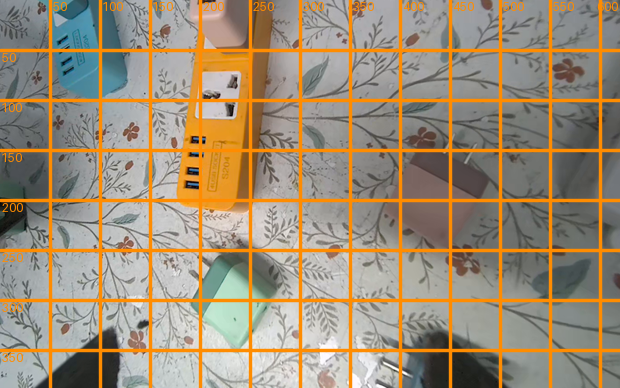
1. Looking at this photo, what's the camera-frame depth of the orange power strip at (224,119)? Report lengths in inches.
about 8.4 inches
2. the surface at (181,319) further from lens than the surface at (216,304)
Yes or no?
yes
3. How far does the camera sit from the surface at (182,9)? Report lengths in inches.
about 10.3 inches
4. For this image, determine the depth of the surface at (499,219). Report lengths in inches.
about 8.1 inches
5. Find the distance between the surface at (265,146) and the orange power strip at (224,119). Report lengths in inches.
about 1.5 inches
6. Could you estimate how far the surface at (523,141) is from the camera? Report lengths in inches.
about 8.2 inches
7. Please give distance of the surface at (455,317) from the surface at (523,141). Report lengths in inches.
about 4.4 inches
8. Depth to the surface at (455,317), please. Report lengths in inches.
about 8.2 inches
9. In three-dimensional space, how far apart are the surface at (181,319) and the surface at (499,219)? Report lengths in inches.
about 9.2 inches
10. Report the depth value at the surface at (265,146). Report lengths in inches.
about 9.4 inches
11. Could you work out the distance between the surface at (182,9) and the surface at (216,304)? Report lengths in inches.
about 9.5 inches
